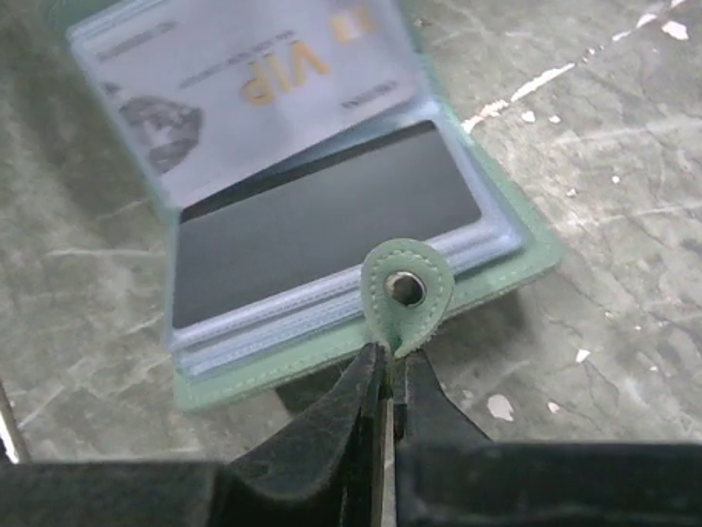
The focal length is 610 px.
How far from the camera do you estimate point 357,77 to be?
0.615ft

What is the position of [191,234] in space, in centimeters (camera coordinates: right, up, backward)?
(-4.6, 0.8, -18.3)

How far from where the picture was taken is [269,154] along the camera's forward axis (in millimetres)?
190

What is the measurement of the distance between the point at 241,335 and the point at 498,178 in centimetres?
8.0

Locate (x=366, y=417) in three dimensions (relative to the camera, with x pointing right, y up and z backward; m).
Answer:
(0.003, -0.025, -0.098)

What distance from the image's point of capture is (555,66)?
203 millimetres

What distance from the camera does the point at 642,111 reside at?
0.192 m

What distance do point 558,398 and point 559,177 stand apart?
7.1cm

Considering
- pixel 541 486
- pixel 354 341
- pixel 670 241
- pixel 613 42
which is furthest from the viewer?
pixel 613 42

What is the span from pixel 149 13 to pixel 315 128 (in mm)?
58

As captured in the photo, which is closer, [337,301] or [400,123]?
[337,301]

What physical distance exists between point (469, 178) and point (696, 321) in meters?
0.082

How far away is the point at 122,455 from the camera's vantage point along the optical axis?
0.631 ft

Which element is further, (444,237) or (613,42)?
(613,42)

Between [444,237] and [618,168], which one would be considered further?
[618,168]

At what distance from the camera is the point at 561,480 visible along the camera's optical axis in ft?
0.104

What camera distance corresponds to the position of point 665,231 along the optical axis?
0.179 meters

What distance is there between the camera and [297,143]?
0.189m

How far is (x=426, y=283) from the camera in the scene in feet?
0.451

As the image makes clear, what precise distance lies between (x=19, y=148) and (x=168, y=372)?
106 mm

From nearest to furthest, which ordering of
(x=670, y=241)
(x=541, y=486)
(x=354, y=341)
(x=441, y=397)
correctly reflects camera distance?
(x=541, y=486), (x=441, y=397), (x=354, y=341), (x=670, y=241)

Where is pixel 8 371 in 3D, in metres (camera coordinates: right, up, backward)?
(-0.112, -0.035, -0.209)

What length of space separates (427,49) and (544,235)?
0.309 ft
